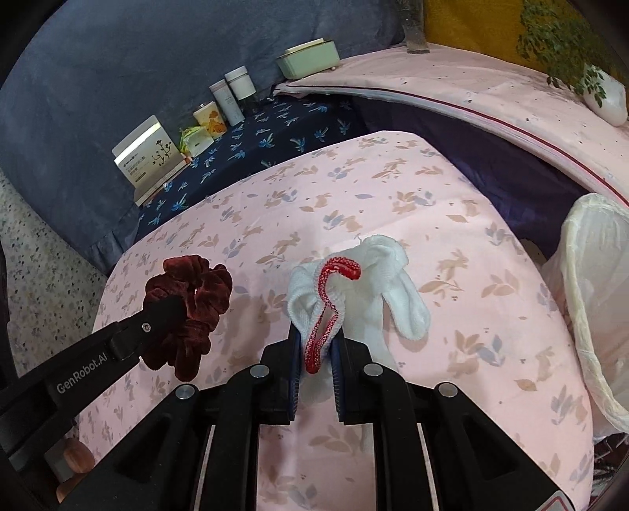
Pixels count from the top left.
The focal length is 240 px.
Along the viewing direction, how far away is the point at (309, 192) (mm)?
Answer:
293 mm
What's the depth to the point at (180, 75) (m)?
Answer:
0.554 m
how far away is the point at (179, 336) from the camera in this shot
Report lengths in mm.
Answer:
129 mm
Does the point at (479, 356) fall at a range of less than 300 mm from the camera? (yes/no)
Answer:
yes
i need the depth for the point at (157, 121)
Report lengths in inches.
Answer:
24.3 in
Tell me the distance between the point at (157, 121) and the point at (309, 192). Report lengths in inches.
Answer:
30.2 in
